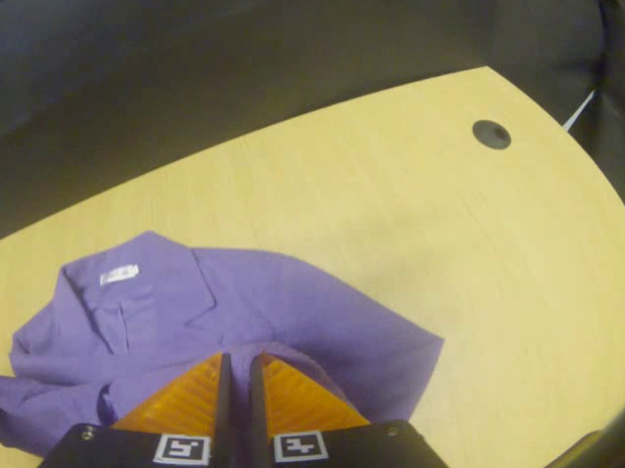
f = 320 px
[request] Compared with the spot at pixel x=457, y=134, is the garment @ x=217, y=323 farther from the camera?
A: Yes
B: No
[reply] B
[request] Guess how far the spot at pixel x=115, y=11 is from the lens.
A: 76.5 centimetres
B: 18.7 centimetres
C: 154.6 centimetres
D: 37.8 centimetres
[reply] B
[request] Is it the case that the spot at pixel x=183, y=341 is closer to the camera than the spot at pixel x=334, y=208?
A: No
B: Yes
[reply] B
[request] Taking 50 centimetres as the threshold, is the spot at pixel x=278, y=73 beyond it from the camera?
A: Yes
B: No
[reply] B
[request] What's the distance to the spot at pixel x=139, y=337 from the camera position?
A: 13.9 centimetres
B: 27.4 centimetres
C: 7.1 centimetres
[reply] B
[request] Can you tell if the spot at pixel x=245, y=55 is more than 62 centimetres away from the camera?
A: Yes
B: No
[reply] B
